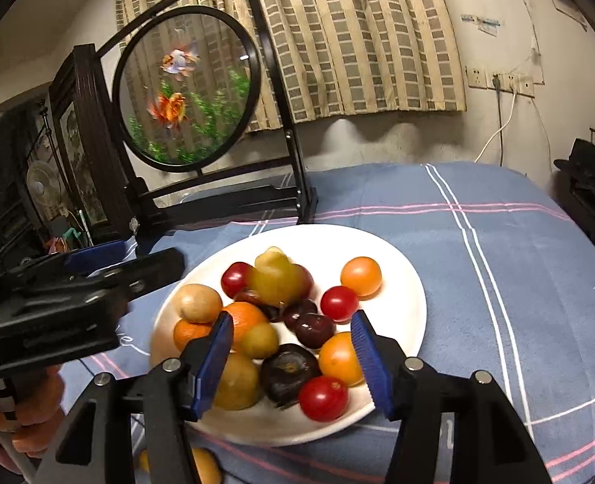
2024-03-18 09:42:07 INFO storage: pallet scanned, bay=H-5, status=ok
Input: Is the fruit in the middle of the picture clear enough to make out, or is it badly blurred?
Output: The fruit is clear enough to make out individual pieces.
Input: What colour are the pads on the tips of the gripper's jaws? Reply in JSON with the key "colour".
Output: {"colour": "blue"}
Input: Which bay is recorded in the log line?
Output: Bay H-5
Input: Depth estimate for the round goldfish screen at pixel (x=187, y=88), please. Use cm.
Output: 31.4 centimetres
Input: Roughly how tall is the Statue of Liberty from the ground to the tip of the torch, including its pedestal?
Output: It stands about 93 metres (305 feet) tall.
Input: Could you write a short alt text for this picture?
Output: A black gripper reaches toward a plate of assorted fruit on a cloth-covered table, with a round decorative screen behind it.
